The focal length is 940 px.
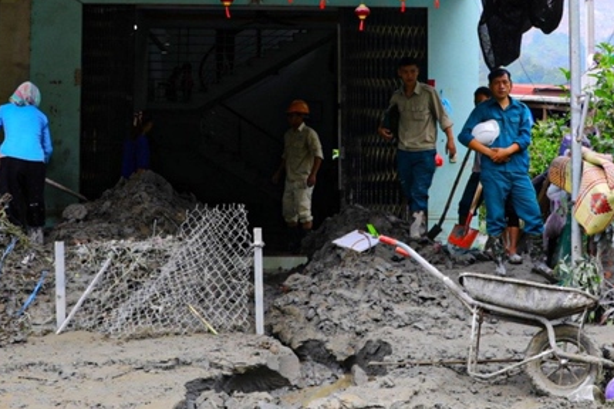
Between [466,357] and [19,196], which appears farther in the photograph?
[19,196]

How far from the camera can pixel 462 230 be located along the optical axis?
9.57 metres

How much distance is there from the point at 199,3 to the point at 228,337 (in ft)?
17.2

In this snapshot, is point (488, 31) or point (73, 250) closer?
point (73, 250)

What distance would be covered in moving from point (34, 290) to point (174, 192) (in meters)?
2.67

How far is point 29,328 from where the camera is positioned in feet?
22.3

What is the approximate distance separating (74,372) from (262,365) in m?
1.16

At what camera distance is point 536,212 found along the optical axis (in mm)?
8493

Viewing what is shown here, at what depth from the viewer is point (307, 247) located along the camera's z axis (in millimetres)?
10301

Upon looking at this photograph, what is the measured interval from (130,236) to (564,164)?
12.5ft

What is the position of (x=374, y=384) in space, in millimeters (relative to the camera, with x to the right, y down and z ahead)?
(401, 1057, 5634)

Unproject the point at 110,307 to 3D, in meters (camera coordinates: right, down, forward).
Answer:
(-1.42, 0.74, 6.91)

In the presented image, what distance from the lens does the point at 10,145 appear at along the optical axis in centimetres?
854

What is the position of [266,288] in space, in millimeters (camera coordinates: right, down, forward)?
(-364, 759, 8607)

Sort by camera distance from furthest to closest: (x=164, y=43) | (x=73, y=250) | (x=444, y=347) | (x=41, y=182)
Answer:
(x=164, y=43) → (x=41, y=182) → (x=73, y=250) → (x=444, y=347)

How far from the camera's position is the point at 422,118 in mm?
9787

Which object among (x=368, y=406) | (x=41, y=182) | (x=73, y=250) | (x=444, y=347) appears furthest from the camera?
(x=41, y=182)

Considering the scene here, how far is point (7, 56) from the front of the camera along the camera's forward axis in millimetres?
10757

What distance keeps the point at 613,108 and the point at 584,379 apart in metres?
3.31

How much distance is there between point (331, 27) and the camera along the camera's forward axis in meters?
12.3

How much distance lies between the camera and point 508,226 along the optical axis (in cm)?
878

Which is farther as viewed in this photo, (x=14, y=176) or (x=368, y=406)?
(x=14, y=176)

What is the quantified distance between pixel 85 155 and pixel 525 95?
975 cm
